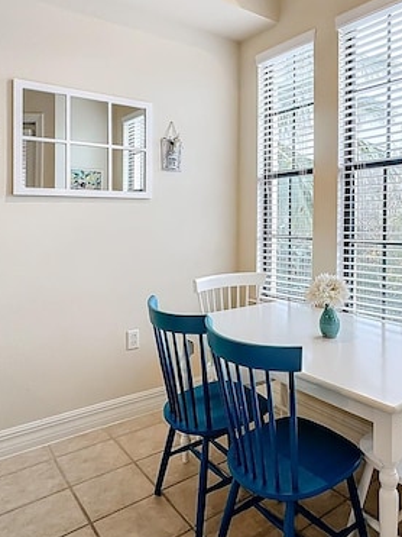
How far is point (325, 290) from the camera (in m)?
2.016
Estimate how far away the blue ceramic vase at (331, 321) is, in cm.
200.4
